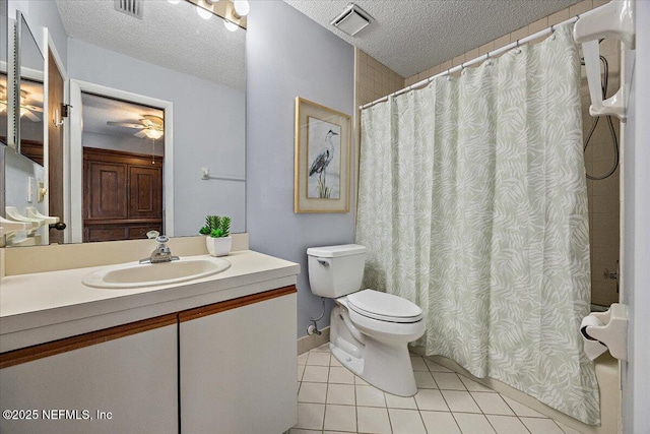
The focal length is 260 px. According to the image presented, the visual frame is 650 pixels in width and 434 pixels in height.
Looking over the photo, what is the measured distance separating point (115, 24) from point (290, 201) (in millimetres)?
1181

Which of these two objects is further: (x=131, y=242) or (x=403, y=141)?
(x=403, y=141)

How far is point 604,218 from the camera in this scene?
62.4 inches

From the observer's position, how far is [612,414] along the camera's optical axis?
111 cm

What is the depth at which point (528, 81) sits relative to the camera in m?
1.31

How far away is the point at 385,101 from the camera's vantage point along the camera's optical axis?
2.10m

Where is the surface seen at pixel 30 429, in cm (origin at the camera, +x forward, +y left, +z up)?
(63, 70, -51)

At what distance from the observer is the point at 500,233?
140 cm

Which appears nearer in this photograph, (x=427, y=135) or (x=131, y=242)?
(x=131, y=242)

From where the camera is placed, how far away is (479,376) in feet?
4.81

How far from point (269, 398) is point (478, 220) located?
136 centimetres

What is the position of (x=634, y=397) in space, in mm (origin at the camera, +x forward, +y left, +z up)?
(315, -367, -215)

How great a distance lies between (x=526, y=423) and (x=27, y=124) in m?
2.45

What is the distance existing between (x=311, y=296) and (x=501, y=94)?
65.8 inches

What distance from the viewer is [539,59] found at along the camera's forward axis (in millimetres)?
1284

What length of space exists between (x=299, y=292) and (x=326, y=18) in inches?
74.3

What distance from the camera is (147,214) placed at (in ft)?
4.01

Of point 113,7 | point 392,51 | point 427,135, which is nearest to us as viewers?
point 113,7

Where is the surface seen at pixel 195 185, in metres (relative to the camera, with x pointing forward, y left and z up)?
(1.38, 0.67, 0.16)

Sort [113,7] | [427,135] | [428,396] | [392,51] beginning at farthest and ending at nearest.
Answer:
[392,51] > [427,135] > [428,396] > [113,7]

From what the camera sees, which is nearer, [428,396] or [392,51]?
[428,396]

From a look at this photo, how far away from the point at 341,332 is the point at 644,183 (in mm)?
1798

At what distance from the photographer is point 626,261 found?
60 cm
